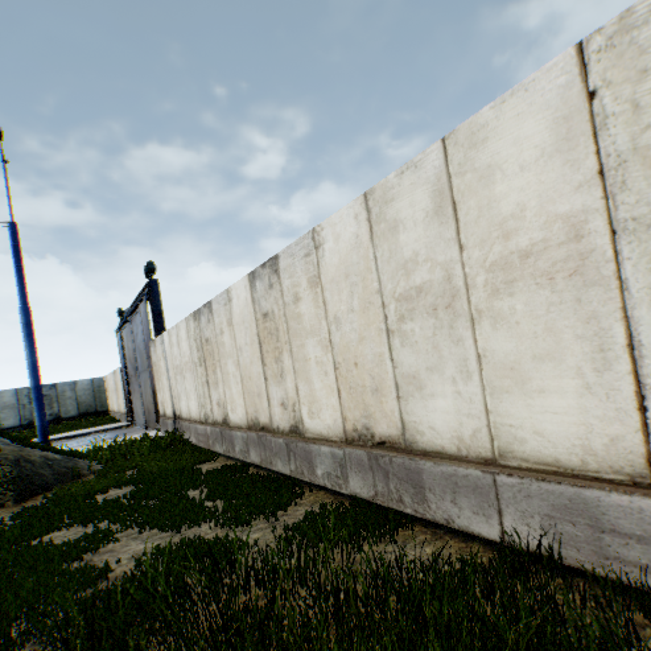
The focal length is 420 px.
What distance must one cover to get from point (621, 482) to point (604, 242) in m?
1.63

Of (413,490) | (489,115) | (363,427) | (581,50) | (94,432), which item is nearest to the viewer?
(581,50)

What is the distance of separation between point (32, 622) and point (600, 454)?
4764 millimetres

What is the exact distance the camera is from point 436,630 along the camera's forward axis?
102 inches

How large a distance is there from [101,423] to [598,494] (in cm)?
3074

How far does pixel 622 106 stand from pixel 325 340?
4.06 m

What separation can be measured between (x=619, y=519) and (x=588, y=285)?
1.61 meters

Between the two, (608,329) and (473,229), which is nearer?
(608,329)

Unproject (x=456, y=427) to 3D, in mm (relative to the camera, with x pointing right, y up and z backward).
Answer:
(1255, -979, -3911)

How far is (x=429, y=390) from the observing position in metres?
4.18

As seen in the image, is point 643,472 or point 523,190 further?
point 523,190

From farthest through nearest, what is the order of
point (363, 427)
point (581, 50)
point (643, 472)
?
1. point (363, 427)
2. point (581, 50)
3. point (643, 472)

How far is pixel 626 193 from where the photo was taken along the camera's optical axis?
2.57 metres

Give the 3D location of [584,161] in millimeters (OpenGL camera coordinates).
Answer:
(1740, 1094, -2775)

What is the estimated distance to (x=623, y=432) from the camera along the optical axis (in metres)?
2.65

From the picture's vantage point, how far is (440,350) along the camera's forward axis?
401 centimetres

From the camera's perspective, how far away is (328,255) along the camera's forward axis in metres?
5.59

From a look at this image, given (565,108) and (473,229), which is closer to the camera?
(565,108)

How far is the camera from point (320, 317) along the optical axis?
19.3 ft

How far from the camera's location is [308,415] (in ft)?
21.2

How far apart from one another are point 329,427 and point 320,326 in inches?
56.3

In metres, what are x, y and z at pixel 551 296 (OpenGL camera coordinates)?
(1.68, 0.21, -3.03)

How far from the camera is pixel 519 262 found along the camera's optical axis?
323cm
